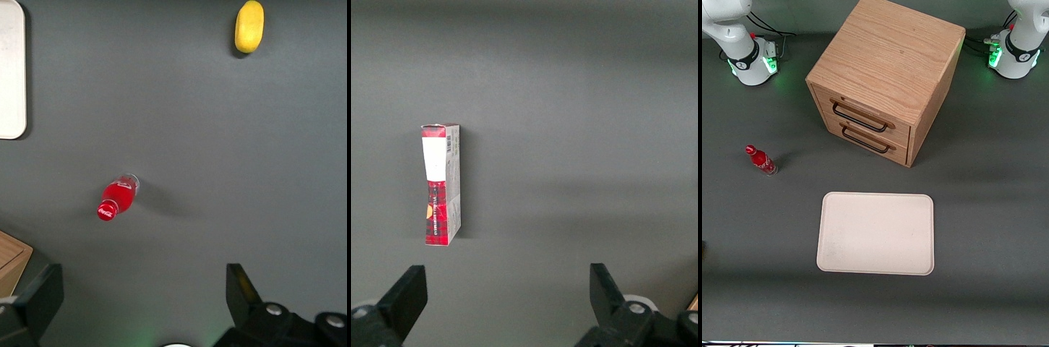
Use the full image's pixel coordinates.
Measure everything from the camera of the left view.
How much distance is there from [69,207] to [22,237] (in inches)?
5.14

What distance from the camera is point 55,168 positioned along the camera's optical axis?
57.7 cm

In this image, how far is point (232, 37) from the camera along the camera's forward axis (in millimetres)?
541

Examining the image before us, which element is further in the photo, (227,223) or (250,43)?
(227,223)

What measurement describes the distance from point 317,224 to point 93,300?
0.525 metres

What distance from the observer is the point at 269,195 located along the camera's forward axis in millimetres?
596

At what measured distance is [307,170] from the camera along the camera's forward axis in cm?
58.9

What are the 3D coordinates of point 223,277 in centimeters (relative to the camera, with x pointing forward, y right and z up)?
(62.3, 11.1, -23.1)

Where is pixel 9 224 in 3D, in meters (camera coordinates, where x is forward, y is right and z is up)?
(0.594, -0.363, -0.113)

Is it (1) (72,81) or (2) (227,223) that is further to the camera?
(2) (227,223)

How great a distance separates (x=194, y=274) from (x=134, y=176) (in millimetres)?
257

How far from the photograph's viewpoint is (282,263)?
2.041 ft

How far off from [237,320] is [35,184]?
566 mm

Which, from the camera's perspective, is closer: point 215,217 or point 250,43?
point 250,43

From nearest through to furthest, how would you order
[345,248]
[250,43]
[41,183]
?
[250,43] → [41,183] → [345,248]

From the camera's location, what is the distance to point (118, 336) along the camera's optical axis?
0.643m

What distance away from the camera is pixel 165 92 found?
0.556m

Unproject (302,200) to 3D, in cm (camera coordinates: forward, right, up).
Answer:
(60.0, 27.1, -5.7)

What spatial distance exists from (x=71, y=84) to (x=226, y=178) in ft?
1.215

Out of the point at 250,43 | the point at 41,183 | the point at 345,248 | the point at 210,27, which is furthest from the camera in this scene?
the point at 345,248

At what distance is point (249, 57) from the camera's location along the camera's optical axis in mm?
549

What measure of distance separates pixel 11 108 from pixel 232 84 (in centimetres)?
45.4

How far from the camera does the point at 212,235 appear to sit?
23.91 inches
